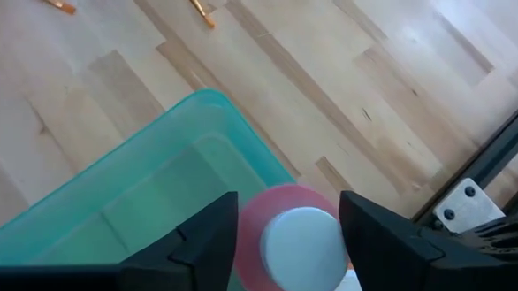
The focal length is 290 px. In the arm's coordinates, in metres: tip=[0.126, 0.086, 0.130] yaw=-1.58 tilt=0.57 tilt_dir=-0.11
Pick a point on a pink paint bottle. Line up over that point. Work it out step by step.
Pink paint bottle: pixel (251, 264)
Going straight down, the gripper lands at: (296, 206)
Offset right in the picture ≈ -0.017 m
Offset up in the picture ≈ -0.021 m
Picture right, in the arm's axes = (cos(yaw), sin(yaw)) = (cos(-1.58), sin(-1.58)) = (-0.009, -1.000)
Picture up, in the arm's axes = (-sin(yaw), cos(yaw)) = (1.000, -0.009)
Move = offset right * picture right + offset up * picture up = -0.017 * (-0.009, -1.000) + (-0.021) * (1.000, -0.009) = (-0.021, 0.017) m
Goal = tip + move = (0.126, 0.086) + (-0.021, 0.017) = (0.105, 0.103) m
Distance to move = sqrt((-0.021)^2 + 0.017^2) = 0.027 m
Lined up already (within 0.02 m)? 0.027 >= 0.02, so no
